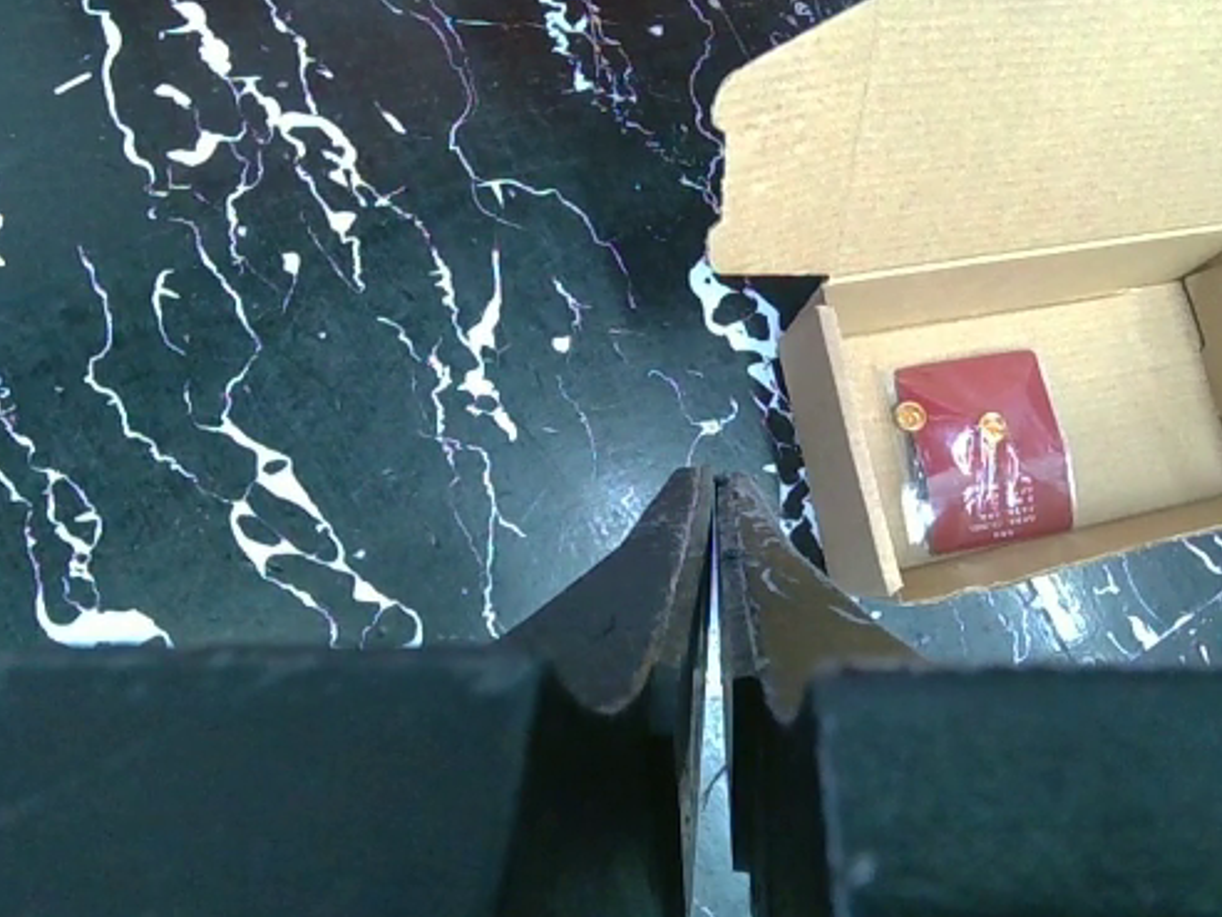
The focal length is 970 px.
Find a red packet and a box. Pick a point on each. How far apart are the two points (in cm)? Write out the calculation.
Red packet: pixel (977, 416), depth ≈ 35.6 cm
Box: pixel (1036, 147), depth ≈ 29.6 cm
Difference across the image ≈ 8.6 cm
Depth difference = 35.6 - 29.6 = 6.0 cm
Straight-line distance = √(difference across the image² + depth difference²) = √(8.6² + 6.0²) = 10.5 cm
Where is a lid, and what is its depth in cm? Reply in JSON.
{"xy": [1059, 73], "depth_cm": 28.1}
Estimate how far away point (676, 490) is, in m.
0.13
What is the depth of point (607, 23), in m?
0.36
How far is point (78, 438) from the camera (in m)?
0.29
